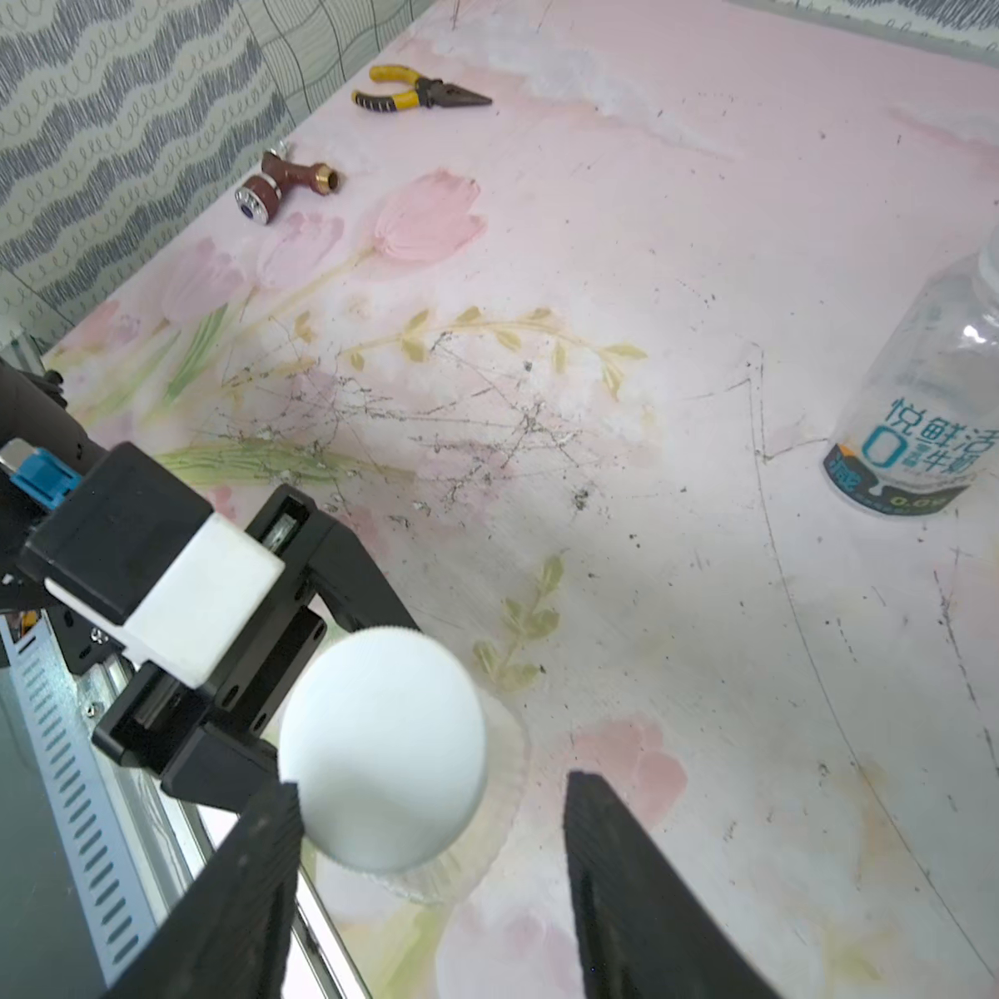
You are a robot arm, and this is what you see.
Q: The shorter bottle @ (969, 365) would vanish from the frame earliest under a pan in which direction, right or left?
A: Left.
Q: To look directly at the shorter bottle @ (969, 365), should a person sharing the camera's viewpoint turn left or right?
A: Right.
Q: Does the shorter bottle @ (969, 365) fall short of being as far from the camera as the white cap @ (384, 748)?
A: No.
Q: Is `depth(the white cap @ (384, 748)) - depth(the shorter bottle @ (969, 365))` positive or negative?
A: Negative.
